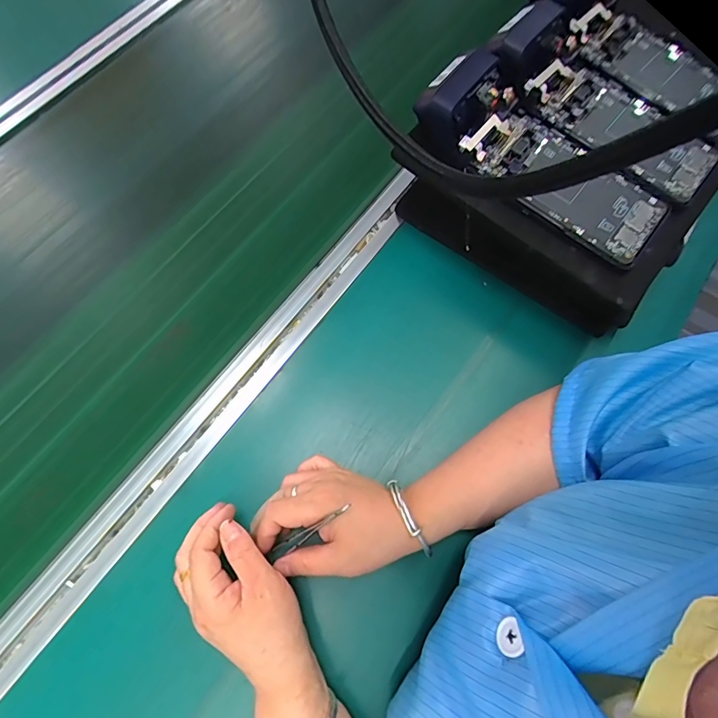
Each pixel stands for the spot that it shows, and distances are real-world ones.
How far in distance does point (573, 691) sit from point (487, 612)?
0.069 m

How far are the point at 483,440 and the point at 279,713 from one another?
0.774 feet

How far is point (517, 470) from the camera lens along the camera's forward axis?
333mm

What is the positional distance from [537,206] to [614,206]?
0.206 feet

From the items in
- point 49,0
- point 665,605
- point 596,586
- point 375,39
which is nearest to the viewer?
point 665,605

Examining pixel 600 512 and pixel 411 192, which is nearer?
pixel 600 512

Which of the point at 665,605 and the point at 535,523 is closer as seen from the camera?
the point at 665,605

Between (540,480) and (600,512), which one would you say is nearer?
(600,512)

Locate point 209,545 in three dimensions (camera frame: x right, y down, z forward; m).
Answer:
(-0.111, 0.138, 0.325)

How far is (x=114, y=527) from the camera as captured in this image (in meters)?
0.389

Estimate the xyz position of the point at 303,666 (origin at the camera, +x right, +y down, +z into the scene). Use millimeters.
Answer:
(-39, 213, 305)

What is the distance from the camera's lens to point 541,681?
0.203 m

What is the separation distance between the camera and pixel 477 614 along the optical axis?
26.8 cm

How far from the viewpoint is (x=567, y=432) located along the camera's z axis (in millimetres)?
324

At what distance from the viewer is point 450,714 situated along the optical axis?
0.822ft

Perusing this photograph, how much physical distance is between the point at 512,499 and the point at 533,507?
0.024m

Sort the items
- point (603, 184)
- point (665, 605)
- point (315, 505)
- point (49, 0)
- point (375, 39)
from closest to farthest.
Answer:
point (665, 605), point (315, 505), point (603, 184), point (49, 0), point (375, 39)

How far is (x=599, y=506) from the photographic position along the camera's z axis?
261 mm

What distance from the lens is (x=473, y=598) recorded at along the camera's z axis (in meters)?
0.277

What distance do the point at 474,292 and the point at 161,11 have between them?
0.580 metres

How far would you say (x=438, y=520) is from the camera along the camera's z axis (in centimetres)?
32.8

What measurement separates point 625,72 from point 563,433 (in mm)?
356

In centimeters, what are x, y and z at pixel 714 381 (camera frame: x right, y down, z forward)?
(20.3, 1.3, 25.1)
